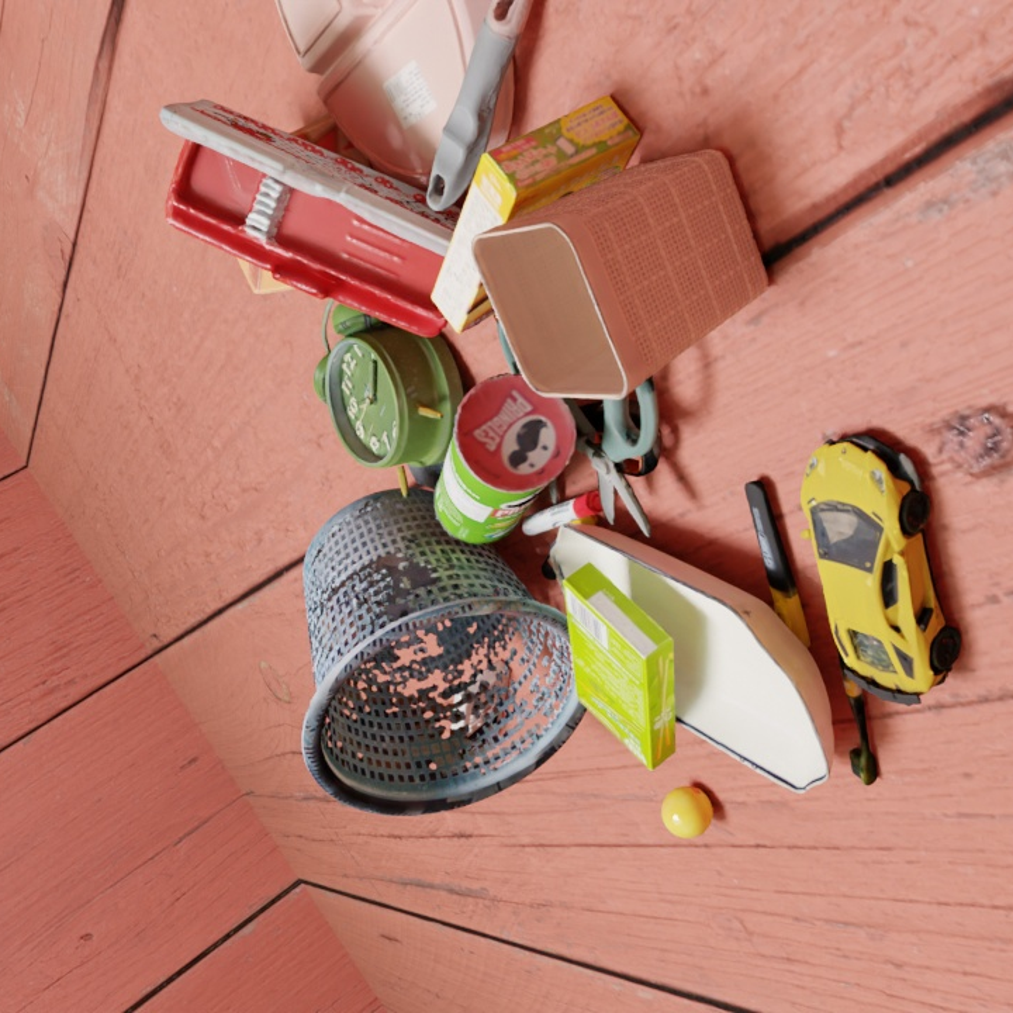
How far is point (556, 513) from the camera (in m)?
0.911
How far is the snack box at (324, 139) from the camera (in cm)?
91.9
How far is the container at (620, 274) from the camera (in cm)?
64.6
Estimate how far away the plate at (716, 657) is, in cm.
85.6
